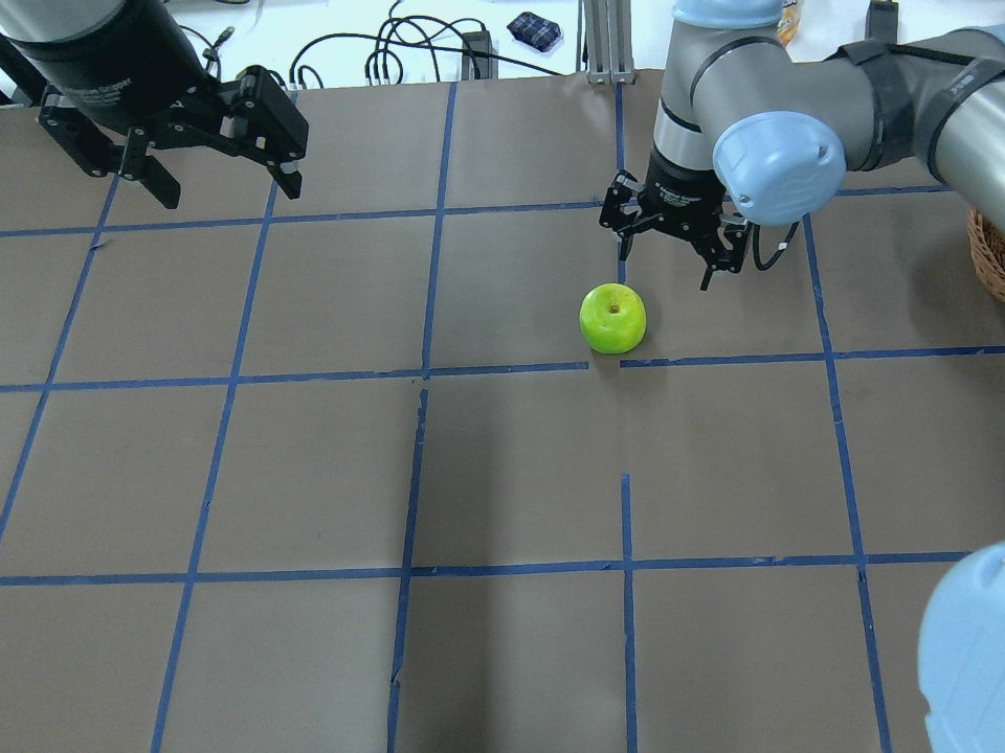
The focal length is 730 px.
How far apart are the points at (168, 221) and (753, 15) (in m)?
0.88
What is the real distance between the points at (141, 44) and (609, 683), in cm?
65.1
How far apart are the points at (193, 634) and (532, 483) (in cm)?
39.1
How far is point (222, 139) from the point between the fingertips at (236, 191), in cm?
8.2
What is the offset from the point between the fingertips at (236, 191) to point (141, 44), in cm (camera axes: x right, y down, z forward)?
2.5, -4.2, -14.9
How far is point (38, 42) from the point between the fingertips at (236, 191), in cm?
17.7
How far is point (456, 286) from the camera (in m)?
0.94
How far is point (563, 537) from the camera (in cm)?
80.2
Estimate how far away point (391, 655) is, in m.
0.76
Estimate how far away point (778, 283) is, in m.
0.92
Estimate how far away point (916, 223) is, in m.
0.94
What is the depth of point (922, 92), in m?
0.47
